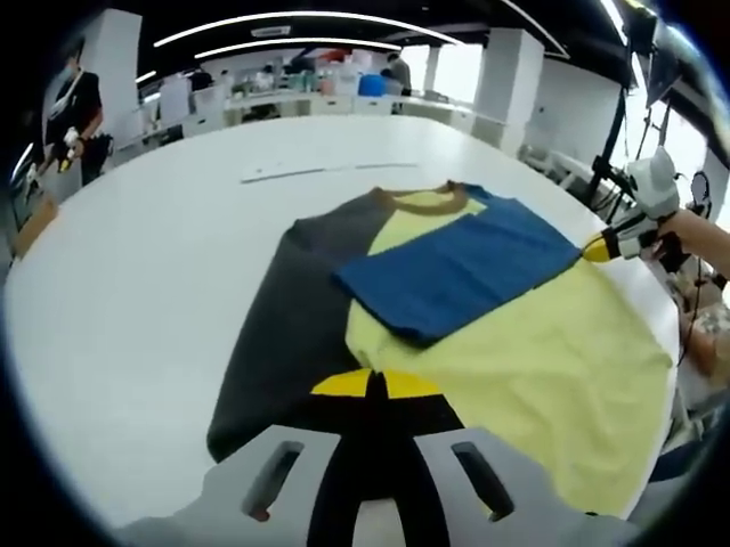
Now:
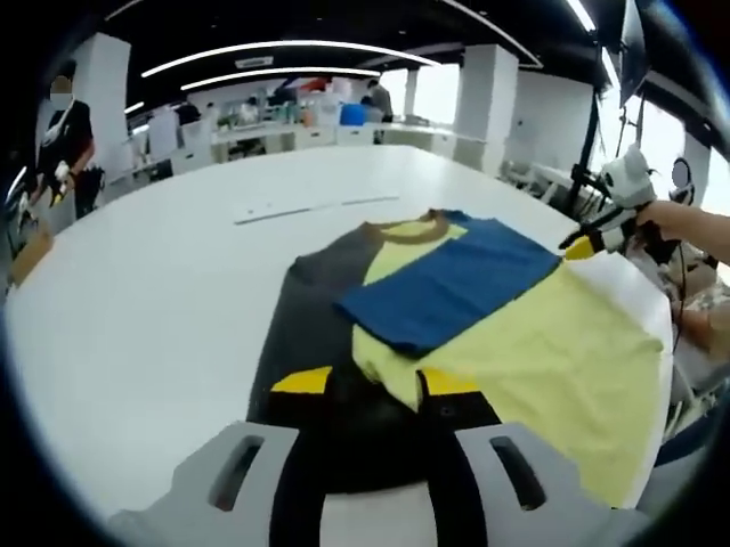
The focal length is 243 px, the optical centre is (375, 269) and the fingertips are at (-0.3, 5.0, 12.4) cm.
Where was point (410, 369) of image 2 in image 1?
[408, 360]
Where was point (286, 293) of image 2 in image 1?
[281, 258]
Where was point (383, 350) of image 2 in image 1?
[380, 334]
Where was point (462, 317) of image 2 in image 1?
[478, 301]
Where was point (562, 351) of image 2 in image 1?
[580, 353]
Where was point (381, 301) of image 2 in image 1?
[386, 275]
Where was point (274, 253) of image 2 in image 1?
[275, 214]
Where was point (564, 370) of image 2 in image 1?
[579, 376]
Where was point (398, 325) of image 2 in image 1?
[402, 305]
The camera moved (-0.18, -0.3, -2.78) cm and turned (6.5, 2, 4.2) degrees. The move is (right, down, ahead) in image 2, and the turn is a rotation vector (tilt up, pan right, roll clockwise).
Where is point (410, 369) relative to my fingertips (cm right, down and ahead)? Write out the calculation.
Same point in image 1: (408, 360)
Lens distortion: too large to triangulate
Depth by eye ≈ 15.3 cm
Right of the camera ≈ 2.3 cm
Down from the camera ≈ 6.8 cm
Offset = (right, down, depth) − fingertips = (2.3, 6.8, 15.3) − (-0.3, 5.0, 12.4) = (2.6, 1.8, 2.9) cm
Between the fingers? no
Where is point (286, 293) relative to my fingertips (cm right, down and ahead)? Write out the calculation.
Same point in image 1: (281, 258)
Lens distortion: small
Corrected for the turn = (281, 258) rotated by (-6.5, -2, -4.2) degrees = (271, 293)
Disparity in x = 271 − 286 = -15 px
Pixels from centre = 271 − 375 = -104 px
Depth = (focal length × move right − pixels from centre × move ahead) ÷ disparity = (243 × (-0.18) − (-104) × (-2.78)) ÷ (-15) = (-43.74 − 289.12) ÷ (-15) = -332.86 ÷ (-15) = 22.2 cm
Right of the camera ≈ -8.6 cm
Down from the camera ≈ 2.3 cm
Offset = (right, down, depth) − fingertips = (-8.6, 2.3, 22.2) − (-0.3, 5.0, 12.4) = (-8.3, -2.7, 9.8) cm
Between the fingers? no
